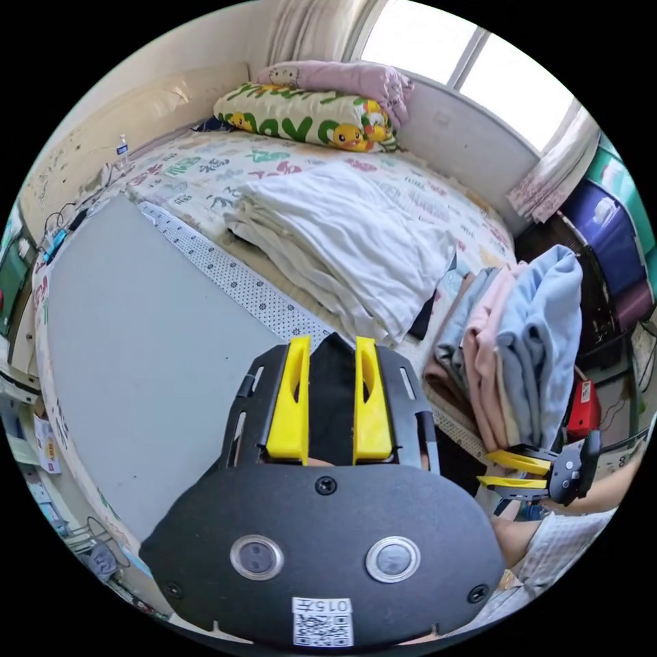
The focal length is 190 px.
1. How far from the camera would you say the surface at (380,433) is?
[A] 34 cm
[B] 11 cm
[C] 20 cm
[D] 7 cm
D
2. Let me know whether the surface at (421,475) is farther from the camera than 2.8 cm.
[A] No
[B] Yes
B
3. Estimate the camera's range to the surface at (259,501).
[A] 4 cm
[B] 6 cm
A
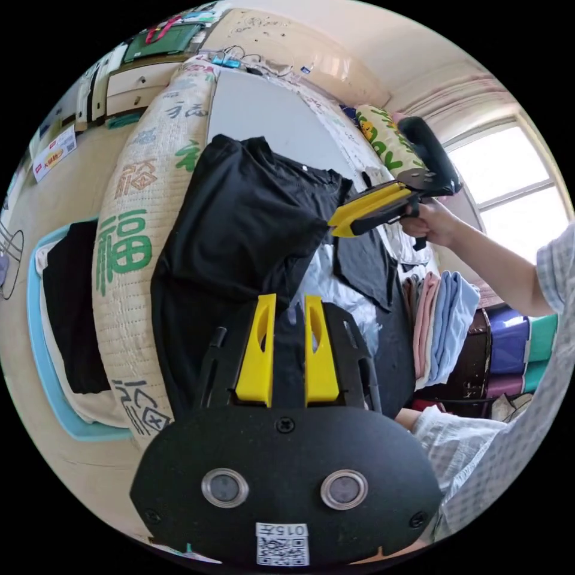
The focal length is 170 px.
4. How far from the camera would you say the surface at (383,159) is?
[A] 216 cm
[B] 87 cm
[C] 137 cm
B
5. Let me know whether the surface at (316,249) is farther from the camera than 40 cm.
[A] Yes
[B] No
B
6. Estimate the camera's range to the surface at (326,411).
[A] 10 cm
[B] 2 cm
[C] 5 cm
[D] 21 cm
C
